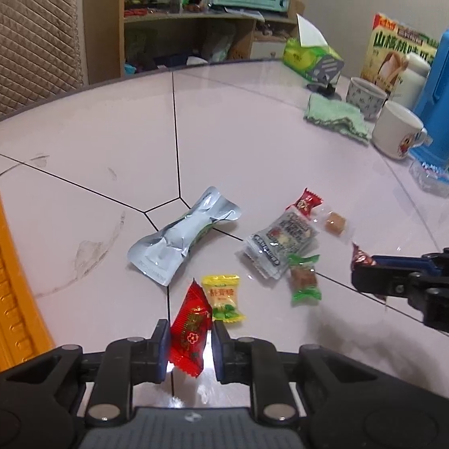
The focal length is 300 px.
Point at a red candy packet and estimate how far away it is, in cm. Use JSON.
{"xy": [189, 335], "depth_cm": 14.8}
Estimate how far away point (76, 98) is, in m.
0.46
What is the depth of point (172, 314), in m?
0.25
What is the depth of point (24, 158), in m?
0.35
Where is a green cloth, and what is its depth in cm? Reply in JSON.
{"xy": [336, 116], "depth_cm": 44.7}
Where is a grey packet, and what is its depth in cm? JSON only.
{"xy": [280, 241], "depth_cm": 27.3}
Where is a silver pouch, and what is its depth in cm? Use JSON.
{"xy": [182, 237], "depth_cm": 26.5}
